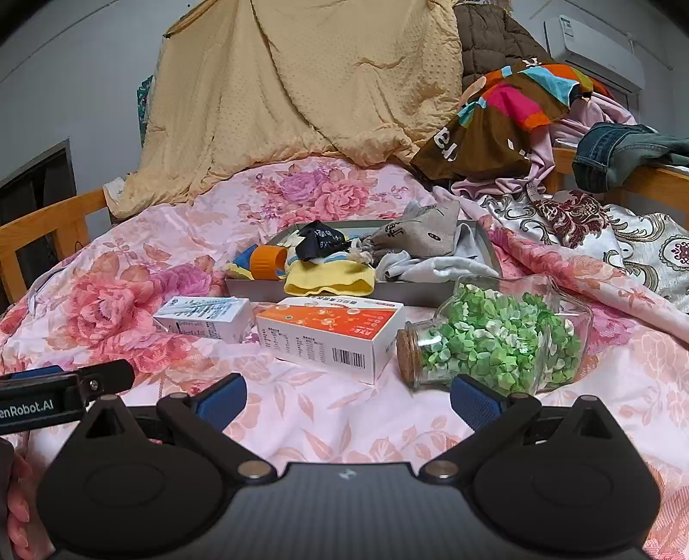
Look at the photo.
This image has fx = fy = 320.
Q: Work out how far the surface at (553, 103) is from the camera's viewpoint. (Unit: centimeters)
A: 51 cm
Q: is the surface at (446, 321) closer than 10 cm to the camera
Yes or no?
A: no
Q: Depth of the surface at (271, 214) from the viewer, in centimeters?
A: 73 cm
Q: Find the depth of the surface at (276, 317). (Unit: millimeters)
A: 301 mm
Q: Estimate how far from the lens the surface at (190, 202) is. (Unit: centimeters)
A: 80 cm
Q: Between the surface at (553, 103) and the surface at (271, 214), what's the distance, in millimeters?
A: 723 mm
